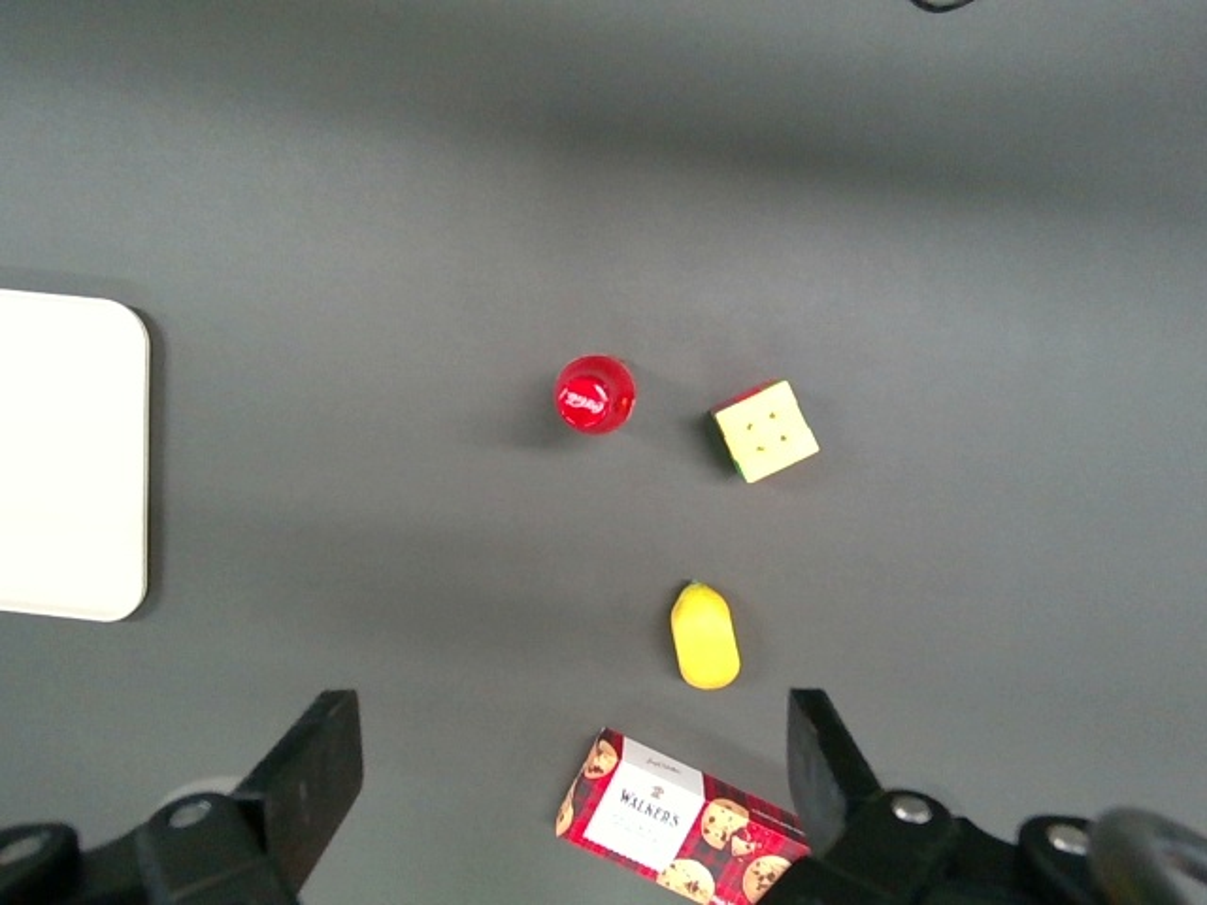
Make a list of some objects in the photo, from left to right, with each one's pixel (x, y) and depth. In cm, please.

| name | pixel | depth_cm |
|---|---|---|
| white rectangular board | [74, 372] | 55.7 |
| red round container | [593, 393] | 40.1 |
| red cookie box | [689, 832] | 53.7 |
| yellow plastic object | [702, 625] | 51.8 |
| yellow foam block | [764, 430] | 51.1 |

